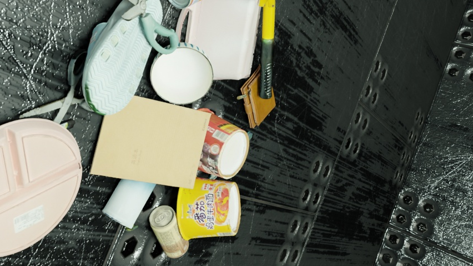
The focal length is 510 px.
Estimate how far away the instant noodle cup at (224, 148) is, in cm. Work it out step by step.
Edges: (210, 110), (210, 174)
Real span across the line of sight ≈ 13.7 cm
Apparent span = 174 − 110 = 64 px
Depth = focal length × real span ÷ apparent span = 510 × 13.7 ÷ 64 = 109.2 cm
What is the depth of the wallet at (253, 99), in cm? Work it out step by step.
Edges: (260, 66), (252, 128)
Real span across the line of sight ≈ 15.3 cm
Apparent span = √((260 − 252)² + (128 − 66)²) = 63 px
Depth = focal length × real span ÷ apparent span = 510 × 15.3 ÷ 63 = 123.9 cm
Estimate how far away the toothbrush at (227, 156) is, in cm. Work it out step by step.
Edges: (240, 129), (213, 178)
Real span across the line of sight ≈ 13.8 cm
Apparent span = √((240 − 213)² + (178 − 129)²) = 56 px
Depth = focal length × real span ÷ apparent span = 510 × 13.8 ÷ 56 = 125.7 cm
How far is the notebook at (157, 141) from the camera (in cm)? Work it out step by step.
Edges: (99, 132), (200, 155)
Real span across the line of sight ≈ 19.1 cm
Apparent span = √((200 − 99)² + (155 − 132)²) = 104 px
Depth = focal length × real span ÷ apparent span = 510 × 19.1 ÷ 104 = 93.7 cm
